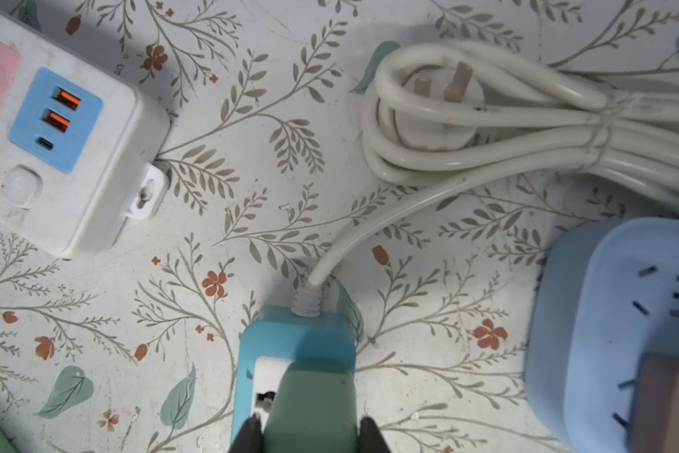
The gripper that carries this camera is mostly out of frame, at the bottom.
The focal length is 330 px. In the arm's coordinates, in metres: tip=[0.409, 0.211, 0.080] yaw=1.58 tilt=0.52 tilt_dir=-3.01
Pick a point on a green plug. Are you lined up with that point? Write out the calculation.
Green plug: pixel (309, 437)
Going straight down, the gripper lands at: (306, 435)
Offset right in the image ≈ 0.001 m
Offset up in the image ≈ 0.007 m
Image right, in the arm's axes = (cos(yaw), sin(yaw)) = (cos(1.58), sin(1.58)) = (-0.009, 1.000)
Image up, in the arm's axes = (-sin(yaw), cos(yaw)) = (-1.000, -0.009)
Move = offset right × image right + offset up × image up = 0.001 × (-0.009, 1.000) + 0.007 × (-1.000, -0.009) = (-0.007, 0.001) m
New position = tip + move = (0.409, 0.211) + (-0.007, 0.001) = (0.402, 0.212) m
Distance to move = √((-0.007)² + 0.001²) = 0.007 m
Lined up (within 0.02 m)? 0.007 < 0.02, so yes
